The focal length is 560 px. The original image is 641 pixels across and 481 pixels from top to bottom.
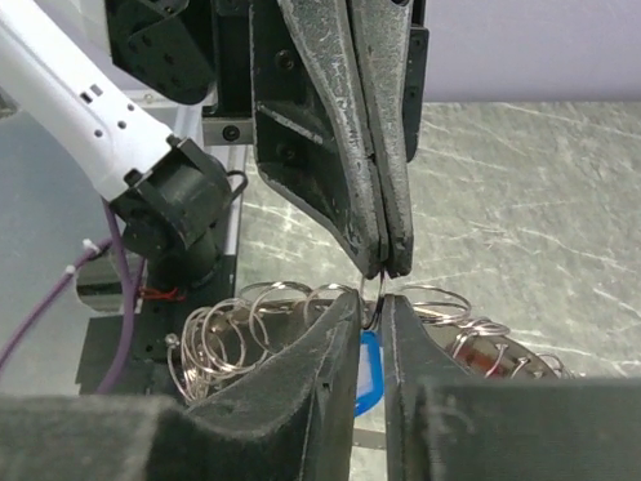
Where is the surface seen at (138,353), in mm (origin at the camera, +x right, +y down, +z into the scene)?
(-158, 100, 518)

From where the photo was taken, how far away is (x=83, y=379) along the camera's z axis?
50.9 centimetres

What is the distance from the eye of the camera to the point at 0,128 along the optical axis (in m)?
0.72

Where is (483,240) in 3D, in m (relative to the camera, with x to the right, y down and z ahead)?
(0.178, 0.000, 0.595)

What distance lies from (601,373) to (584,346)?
0.03 m

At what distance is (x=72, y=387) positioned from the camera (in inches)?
19.91

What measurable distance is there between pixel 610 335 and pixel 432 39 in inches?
16.59

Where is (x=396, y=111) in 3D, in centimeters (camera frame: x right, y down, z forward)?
(2.0, -3.4, 14.7)

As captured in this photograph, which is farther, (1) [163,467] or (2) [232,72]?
(2) [232,72]

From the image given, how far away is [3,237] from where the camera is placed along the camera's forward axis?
613 millimetres

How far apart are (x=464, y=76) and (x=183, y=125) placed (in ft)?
1.23

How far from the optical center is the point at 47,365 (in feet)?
1.71

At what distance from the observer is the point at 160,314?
21.37 inches

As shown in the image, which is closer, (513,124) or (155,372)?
(155,372)

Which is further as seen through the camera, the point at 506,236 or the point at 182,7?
the point at 506,236

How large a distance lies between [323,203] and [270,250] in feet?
1.40

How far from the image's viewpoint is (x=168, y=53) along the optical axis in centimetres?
29.4

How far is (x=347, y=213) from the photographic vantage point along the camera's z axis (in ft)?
0.49

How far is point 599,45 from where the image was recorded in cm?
71.0

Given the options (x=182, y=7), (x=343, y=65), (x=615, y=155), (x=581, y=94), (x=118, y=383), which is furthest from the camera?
(x=581, y=94)

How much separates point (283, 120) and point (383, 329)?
92mm

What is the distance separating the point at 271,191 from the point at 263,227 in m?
0.05

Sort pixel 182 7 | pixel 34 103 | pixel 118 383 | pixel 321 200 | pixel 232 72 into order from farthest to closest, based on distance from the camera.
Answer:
pixel 118 383
pixel 34 103
pixel 182 7
pixel 232 72
pixel 321 200
